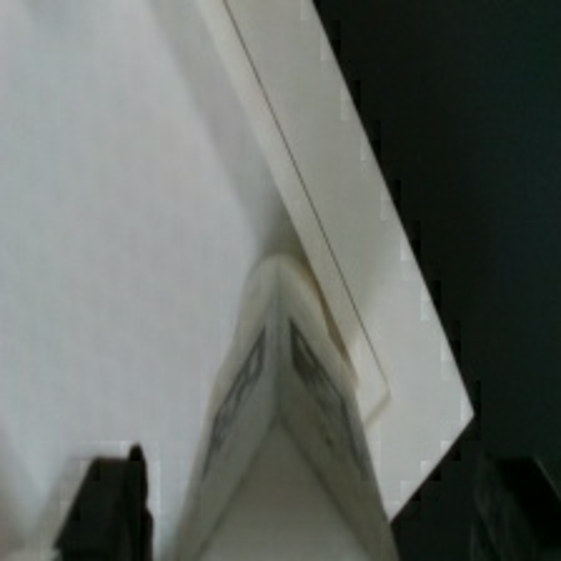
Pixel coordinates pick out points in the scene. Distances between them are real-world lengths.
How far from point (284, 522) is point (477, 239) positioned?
121 mm

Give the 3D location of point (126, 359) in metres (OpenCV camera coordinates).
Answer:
(-0.062, 0.019, 0.157)

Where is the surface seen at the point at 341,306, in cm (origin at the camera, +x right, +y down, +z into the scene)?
(1.8, 0.6, 12.7)

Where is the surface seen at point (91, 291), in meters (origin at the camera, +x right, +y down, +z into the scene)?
(-0.075, 0.003, 0.153)

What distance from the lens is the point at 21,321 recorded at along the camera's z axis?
0.507 feet

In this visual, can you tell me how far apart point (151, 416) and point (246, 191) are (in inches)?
2.53

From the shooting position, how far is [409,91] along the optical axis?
14.6 centimetres

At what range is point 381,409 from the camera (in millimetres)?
132

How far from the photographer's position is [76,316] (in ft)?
0.51

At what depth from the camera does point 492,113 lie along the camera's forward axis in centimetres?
14.7

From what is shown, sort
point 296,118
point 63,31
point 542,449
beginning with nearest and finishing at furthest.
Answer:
point 296,118
point 63,31
point 542,449

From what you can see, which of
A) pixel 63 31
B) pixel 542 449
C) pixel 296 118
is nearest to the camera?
pixel 296 118

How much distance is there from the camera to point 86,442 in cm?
16.1

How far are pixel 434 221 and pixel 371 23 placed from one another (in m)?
0.05

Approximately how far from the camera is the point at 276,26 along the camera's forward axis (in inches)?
4.61

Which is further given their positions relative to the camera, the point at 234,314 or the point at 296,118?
the point at 234,314

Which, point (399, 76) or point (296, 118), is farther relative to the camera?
point (399, 76)

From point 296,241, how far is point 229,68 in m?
0.05

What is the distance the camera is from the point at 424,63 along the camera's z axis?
0.476 ft

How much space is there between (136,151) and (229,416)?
8.6 centimetres

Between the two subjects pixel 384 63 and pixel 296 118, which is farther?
pixel 384 63

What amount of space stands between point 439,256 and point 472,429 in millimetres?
43

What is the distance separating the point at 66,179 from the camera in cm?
14.8
